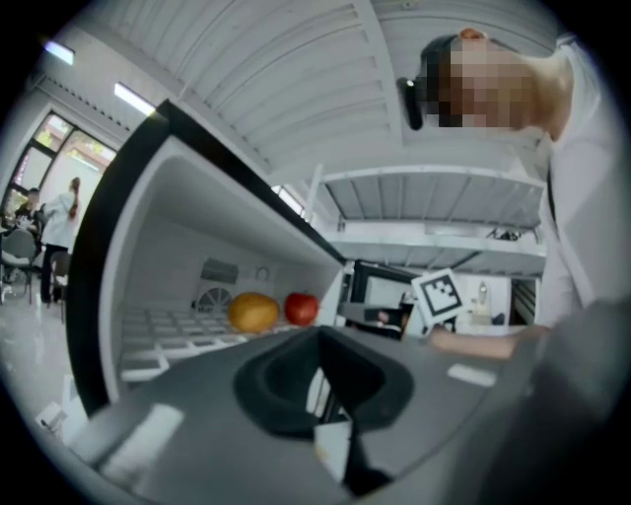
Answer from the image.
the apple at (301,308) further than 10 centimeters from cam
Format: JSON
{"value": true}
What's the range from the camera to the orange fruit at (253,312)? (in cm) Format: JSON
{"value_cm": 18.8}
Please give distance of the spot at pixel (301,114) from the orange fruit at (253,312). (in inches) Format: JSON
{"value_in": 78.7}
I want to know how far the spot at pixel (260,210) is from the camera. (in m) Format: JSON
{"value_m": 0.137}
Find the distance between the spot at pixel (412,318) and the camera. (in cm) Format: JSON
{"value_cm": 16.2}
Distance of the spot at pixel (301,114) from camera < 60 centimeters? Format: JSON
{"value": false}
